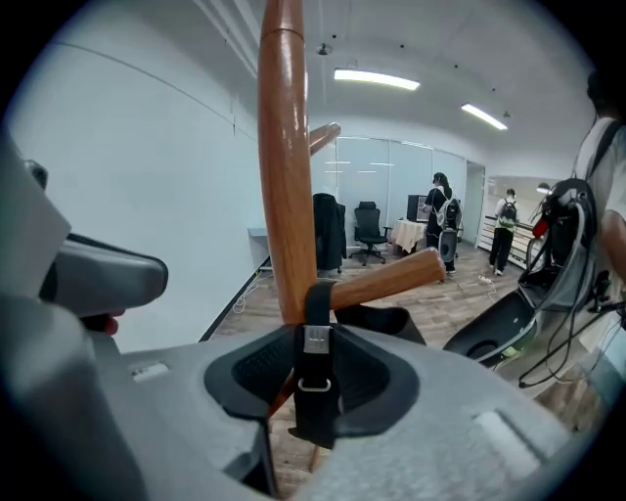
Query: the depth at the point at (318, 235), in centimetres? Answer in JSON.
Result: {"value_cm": 179.7}
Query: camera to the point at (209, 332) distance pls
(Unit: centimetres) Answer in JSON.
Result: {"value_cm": 109.9}
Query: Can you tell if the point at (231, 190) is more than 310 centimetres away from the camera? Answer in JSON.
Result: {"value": false}
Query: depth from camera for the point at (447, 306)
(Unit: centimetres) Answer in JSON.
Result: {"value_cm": 128.7}
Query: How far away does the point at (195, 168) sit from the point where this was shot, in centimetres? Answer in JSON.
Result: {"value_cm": 91.1}
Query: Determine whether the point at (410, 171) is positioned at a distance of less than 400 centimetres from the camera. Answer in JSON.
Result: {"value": true}
